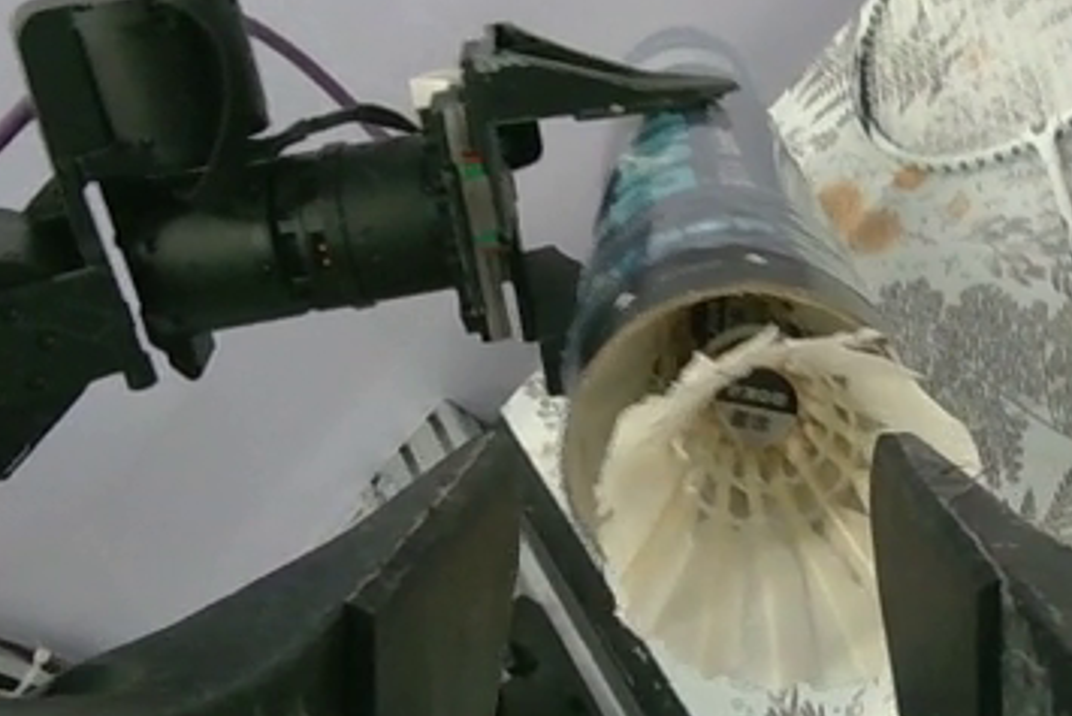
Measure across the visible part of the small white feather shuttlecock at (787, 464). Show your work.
Real span ≈ 6.3 cm
Endpoints: (694, 670), (847, 335)
Span in the image = √((847 − 694)² + (670 − 335)²) = 368 px
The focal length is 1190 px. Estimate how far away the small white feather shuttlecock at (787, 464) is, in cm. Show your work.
Depth = focal length × real span ÷ span in the image = 1190 × 6.3 ÷ 368 = 20.4 cm
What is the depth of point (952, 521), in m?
0.108
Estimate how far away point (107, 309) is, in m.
0.366
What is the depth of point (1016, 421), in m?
0.516
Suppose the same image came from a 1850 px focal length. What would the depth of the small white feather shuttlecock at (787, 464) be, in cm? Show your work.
Depth = focal length × real span ÷ span in the image = 1850 × 6.3 ÷ 368 = 31.7 cm
